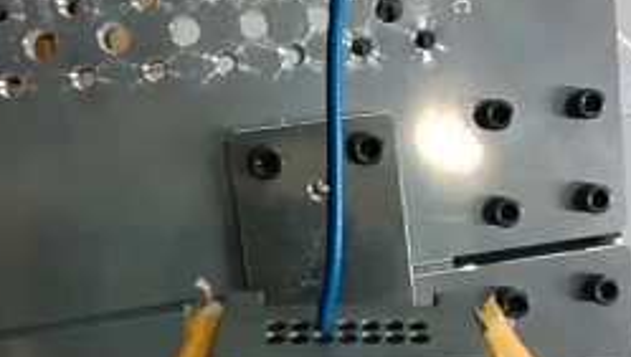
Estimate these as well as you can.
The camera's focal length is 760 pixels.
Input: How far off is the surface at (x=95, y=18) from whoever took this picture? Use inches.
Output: I'd say 8.6in.
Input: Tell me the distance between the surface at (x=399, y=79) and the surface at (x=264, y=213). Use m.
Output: It comes to 0.057m.
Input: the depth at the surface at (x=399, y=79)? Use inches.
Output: Its depth is about 9.1in.
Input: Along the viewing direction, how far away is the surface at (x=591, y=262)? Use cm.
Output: Roughly 24.4cm from the viewpoint.
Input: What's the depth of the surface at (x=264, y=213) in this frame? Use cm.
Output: Estimated at 22.5cm.
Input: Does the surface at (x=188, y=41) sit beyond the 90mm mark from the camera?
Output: Yes
